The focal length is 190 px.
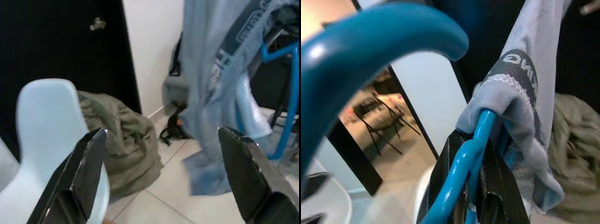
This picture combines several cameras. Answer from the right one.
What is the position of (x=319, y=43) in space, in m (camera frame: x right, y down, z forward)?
(-0.045, -0.023, 0.065)

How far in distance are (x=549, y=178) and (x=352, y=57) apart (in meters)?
0.132

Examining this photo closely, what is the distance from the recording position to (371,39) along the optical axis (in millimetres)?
70

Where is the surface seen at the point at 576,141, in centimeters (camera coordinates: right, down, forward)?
(46.5, 11.9, 69.1)

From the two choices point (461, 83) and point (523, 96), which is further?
point (461, 83)

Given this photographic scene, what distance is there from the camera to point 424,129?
3.707 ft

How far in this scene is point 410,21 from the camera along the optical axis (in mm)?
78

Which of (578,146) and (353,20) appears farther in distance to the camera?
(578,146)

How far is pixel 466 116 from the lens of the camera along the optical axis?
0.086 m

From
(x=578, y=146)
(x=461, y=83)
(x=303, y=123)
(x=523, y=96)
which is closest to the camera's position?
(x=303, y=123)

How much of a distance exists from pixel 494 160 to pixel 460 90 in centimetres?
90.6

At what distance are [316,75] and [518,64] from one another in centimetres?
10.2

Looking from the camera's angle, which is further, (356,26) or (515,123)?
(515,123)

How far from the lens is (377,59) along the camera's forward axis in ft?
0.242

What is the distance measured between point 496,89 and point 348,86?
0.060 m

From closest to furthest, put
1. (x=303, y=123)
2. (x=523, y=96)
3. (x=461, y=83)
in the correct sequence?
(x=303, y=123) < (x=523, y=96) < (x=461, y=83)

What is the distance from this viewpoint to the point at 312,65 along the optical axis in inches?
2.50

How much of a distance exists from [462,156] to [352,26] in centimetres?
6.0

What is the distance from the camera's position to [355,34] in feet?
0.220

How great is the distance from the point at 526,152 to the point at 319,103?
10.1cm

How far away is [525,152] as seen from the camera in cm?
10.8

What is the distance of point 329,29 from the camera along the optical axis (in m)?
0.066

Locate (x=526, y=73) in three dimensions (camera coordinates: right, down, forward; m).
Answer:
(0.045, -0.021, 0.111)
